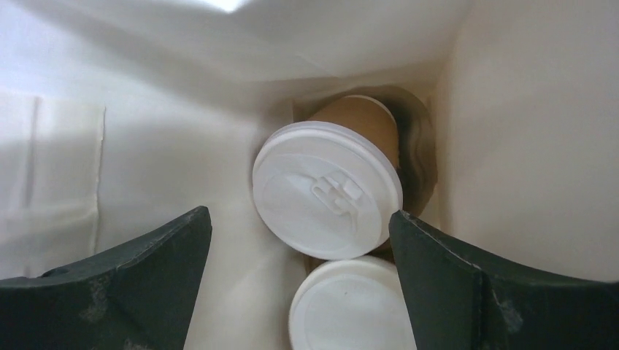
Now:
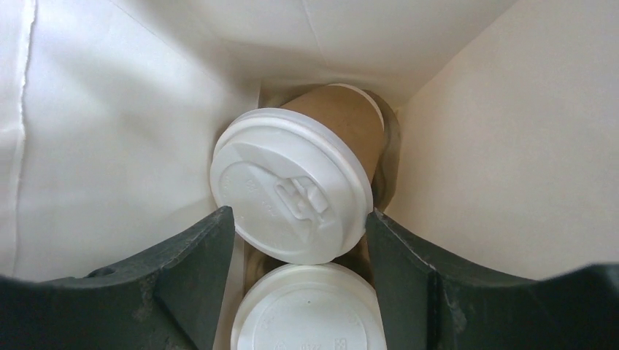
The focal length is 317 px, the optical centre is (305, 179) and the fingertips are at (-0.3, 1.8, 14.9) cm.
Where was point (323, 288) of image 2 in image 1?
[363, 281]
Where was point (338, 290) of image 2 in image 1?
[377, 283]
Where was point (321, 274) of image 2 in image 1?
[361, 267]
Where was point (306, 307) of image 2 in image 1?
[347, 301]
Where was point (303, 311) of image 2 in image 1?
[343, 305]
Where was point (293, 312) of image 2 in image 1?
[334, 306]
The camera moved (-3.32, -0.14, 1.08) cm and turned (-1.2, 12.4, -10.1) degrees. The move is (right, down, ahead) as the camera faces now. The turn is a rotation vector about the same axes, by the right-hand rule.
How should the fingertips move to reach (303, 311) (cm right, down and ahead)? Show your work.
Same point in image 1: (343, 305)
Lens distortion: small
Corrected for the turn = (343, 305) rotated by (1.2, -12.4, 10.1) degrees = (252, 297)
Shift in x = 252 - 303 = -51 px
Pixels from centre = 252 - 305 = -53 px
Depth = (focal length * move right - pixels from centre * move ahead) / shift = (317 * (-3.32) - (-53) * 1.08) / (-51) = (-1052.44 - (-57.24)) / (-51) = -995.2 / (-51) = 19.5 cm
Right of the camera = (x - centre x) * depth / focal length = (303 - 305) * 19.5 / 317 = -0.1 cm
Down from the camera = (y - centre y) * depth / focal length = (311 - 179) * 19.5 / 317 = 8.1 cm
Offset = (right, down, depth) - fingertips = (-0.1, 8.1, 19.5) - (-0.3, 1.8, 14.9) = (0.2, 6.3, 4.6) cm
Between the fingers? no
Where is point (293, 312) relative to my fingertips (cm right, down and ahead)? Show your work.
Same point in image 1: (334, 306)
Lens distortion: small
Corrected for the turn = (334, 306) rotated by (1.2, -12.4, 10.1) degrees = (243, 297)
Shift in x = 243 - 293 = -50 px
Pixels from centre = 243 - 305 = -62 px
Depth = (focal length * move right - pixels from centre * move ahead) / shift = (317 * (-3.32) - (-62) * 1.08) / (-50) = (-1052.44 - (-66.96)) / (-50) = -985.48 / (-50) = 19.7 cm
Right of the camera = (x - centre x) * depth / focal length = (293 - 305) * 19.7 / 317 = -0.7 cm
Down from the camera = (y - centre y) * depth / focal length = (312 - 179) * 19.7 / 317 = 8.3 cm
Offset = (right, down, depth) - fingertips = (-0.7, 8.3, 19.7) - (-0.3, 1.8, 14.9) = (-0.4, 6.5, 4.8) cm
Between the fingers? no
